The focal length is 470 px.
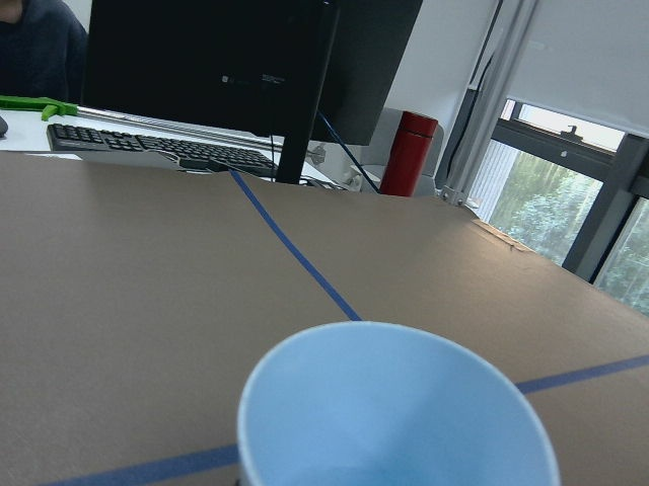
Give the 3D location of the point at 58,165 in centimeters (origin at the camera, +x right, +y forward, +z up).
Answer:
(-26.9, 47.1, 7.7)

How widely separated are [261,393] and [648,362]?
0.429 m

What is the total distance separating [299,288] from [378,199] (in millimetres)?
338

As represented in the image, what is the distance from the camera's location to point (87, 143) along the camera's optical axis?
819mm

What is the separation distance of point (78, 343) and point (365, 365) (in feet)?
0.547

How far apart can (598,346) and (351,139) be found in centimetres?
57.4

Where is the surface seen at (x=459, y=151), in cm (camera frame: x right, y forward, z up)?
(21.7, 75.0, 14.5)

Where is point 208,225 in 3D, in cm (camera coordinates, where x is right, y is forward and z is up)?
(-10.9, 44.0, 1.5)

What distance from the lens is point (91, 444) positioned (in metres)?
0.201

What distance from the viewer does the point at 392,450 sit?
185mm

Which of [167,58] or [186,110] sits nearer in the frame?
[167,58]

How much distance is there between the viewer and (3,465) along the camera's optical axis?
0.599 ft

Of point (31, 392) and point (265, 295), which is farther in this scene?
point (265, 295)

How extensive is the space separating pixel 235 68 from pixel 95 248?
1.349 ft

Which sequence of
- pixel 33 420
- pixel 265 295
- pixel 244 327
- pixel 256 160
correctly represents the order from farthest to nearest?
pixel 256 160
pixel 265 295
pixel 244 327
pixel 33 420

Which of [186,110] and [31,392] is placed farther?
[186,110]

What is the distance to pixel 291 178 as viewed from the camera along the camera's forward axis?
2.299ft

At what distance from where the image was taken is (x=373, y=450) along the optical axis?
0.609ft

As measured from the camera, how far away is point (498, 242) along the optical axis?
655 millimetres

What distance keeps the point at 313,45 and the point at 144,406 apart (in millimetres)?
540

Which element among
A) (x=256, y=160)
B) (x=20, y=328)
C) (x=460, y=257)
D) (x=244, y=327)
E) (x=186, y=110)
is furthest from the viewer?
(x=256, y=160)

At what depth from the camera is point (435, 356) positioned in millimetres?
177

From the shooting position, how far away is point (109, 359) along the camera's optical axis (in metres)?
0.249
